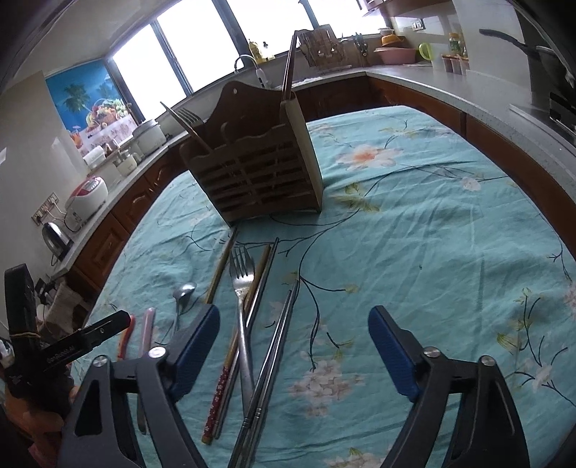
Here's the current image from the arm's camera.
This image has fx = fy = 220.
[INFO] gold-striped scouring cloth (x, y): Not in view.
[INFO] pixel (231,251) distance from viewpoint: 26.0 cm.
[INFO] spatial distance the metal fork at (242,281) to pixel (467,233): 23.0 cm.
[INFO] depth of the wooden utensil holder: 23.2 cm.
